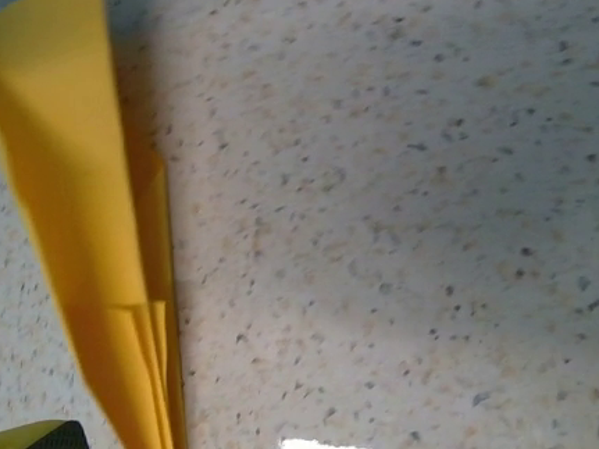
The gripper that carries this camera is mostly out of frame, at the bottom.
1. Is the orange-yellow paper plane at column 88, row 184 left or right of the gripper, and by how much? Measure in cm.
Seen from the wrist camera, the orange-yellow paper plane at column 88, row 184 is offset from the fingertips by 8.5cm left.
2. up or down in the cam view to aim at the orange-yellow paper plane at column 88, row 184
In the gripper's camera frame, the direction toward the orange-yellow paper plane at column 88, row 184 is up.
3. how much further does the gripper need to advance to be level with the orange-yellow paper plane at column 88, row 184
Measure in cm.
Along the tool axis, the orange-yellow paper plane at column 88, row 184 sits beyond the tool tip by 9.9cm.
